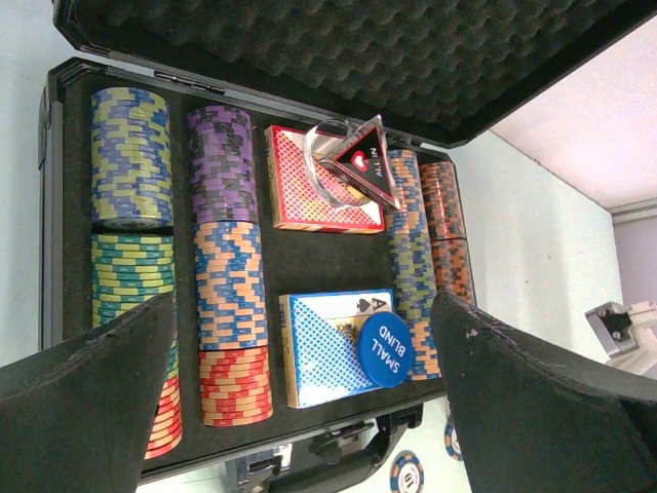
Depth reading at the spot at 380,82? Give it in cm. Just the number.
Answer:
32.6
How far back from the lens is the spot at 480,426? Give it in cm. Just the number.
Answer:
10.9
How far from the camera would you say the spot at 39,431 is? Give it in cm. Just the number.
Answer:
7.1
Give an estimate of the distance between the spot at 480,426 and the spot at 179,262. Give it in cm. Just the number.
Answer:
16.9
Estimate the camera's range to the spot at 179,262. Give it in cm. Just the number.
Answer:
22.7
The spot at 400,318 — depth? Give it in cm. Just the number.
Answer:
30.5
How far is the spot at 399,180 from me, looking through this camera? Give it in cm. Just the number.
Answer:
33.7
